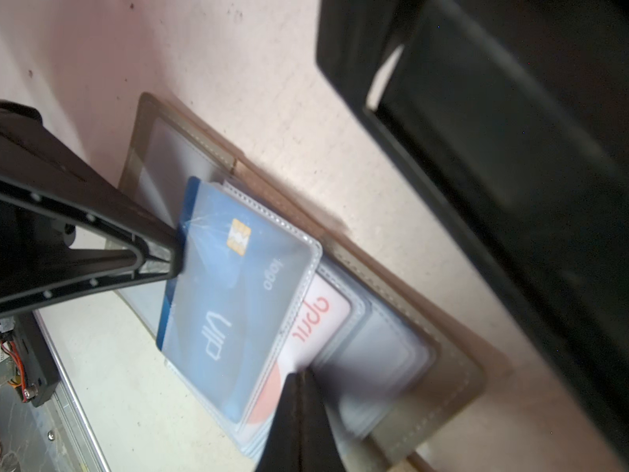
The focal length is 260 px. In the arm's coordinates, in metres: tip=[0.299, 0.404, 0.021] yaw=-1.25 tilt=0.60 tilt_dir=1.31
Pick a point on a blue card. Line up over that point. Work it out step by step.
Blue card: pixel (232, 311)
Spot straight below the gripper: (310, 373)
Error right in the image ≈ -0.029 m
Error up in the image ≈ 0.021 m
Image right, in the arm's axes = (cos(yaw), sin(yaw)) = (cos(-1.25), sin(-1.25)) = (0.315, -0.949)
Image up, in the arm's axes = (-sin(yaw), cos(yaw)) = (0.949, 0.315)
Move = error right * image right + error up * image up = -0.029 * (0.315, -0.949) + 0.021 * (0.949, 0.315) = (0.011, 0.034) m
New position = tip + move = (0.299, 0.404) + (0.011, 0.034) = (0.310, 0.438) m
Distance to move = sqrt(0.011^2 + 0.034^2) = 0.036 m
Lined up before the move (within 0.02 m)? 0.036 >= 0.02, so no
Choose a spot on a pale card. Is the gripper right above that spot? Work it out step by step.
Pale card: pixel (322, 323)
Spot straight below the gripper: (310, 373)
Error right in the image ≈ 0.008 m
Error up in the image ≈ 0.024 m
Image right, in the arm's axes = (cos(yaw), sin(yaw)) = (cos(-1.25), sin(-1.25)) = (0.315, -0.949)
Image up, in the arm's axes = (-sin(yaw), cos(yaw)) = (0.949, 0.315)
Move = error right * image right + error up * image up = 0.008 * (0.315, -0.949) + 0.024 * (0.949, 0.315) = (0.025, 0.000) m
New position = tip + move = (0.299, 0.404) + (0.025, 0.000) = (0.324, 0.404) m
Distance to move = sqrt(0.025^2 + 0.000^2) = 0.025 m
Lined up (within 0.02 m)? 0.025 >= 0.02, so no
